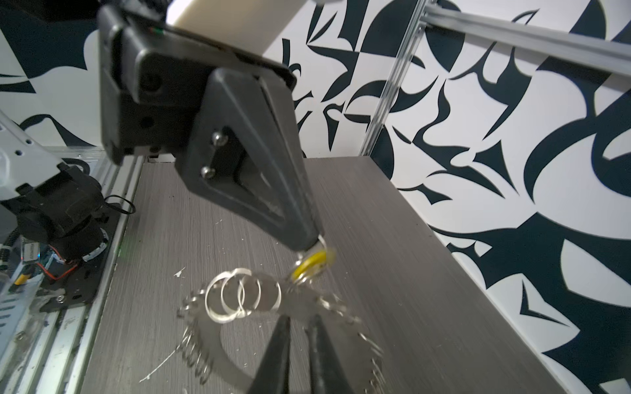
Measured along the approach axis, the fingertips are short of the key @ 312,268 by 19 mm.
